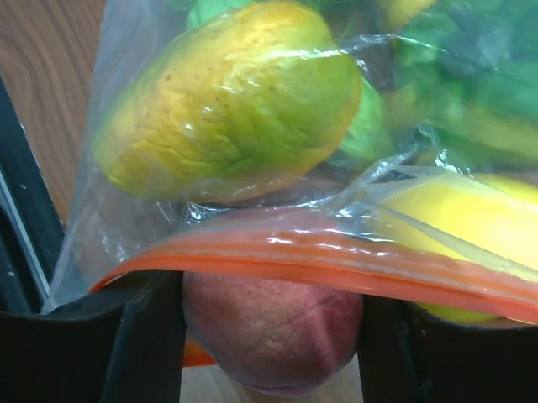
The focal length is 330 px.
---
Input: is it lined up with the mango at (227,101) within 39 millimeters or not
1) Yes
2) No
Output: 2
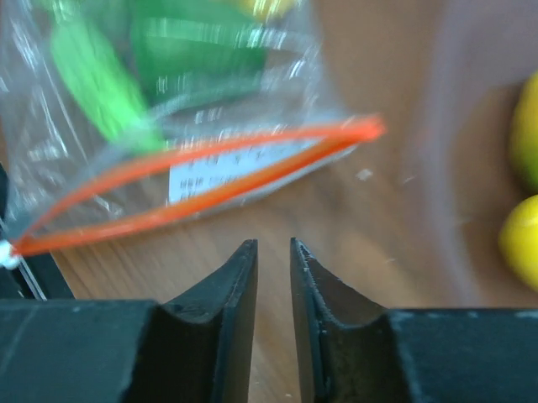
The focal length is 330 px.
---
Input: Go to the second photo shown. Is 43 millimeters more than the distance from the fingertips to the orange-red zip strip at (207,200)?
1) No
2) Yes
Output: 1
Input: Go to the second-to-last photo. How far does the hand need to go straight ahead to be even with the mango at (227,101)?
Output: 23 millimeters
